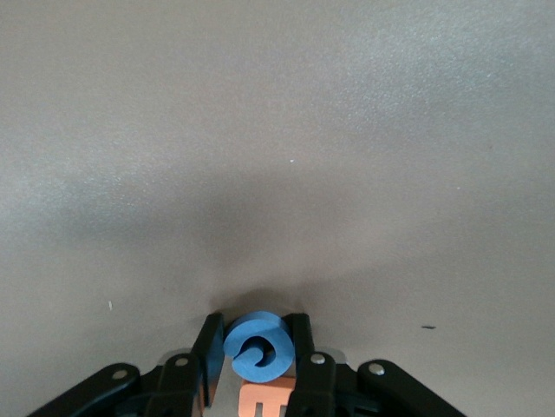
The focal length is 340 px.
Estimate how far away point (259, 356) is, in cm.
15.3
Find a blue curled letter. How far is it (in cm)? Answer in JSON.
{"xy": [258, 348], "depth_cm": 15.3}
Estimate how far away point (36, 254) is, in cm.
15.5
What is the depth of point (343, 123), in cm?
13.8
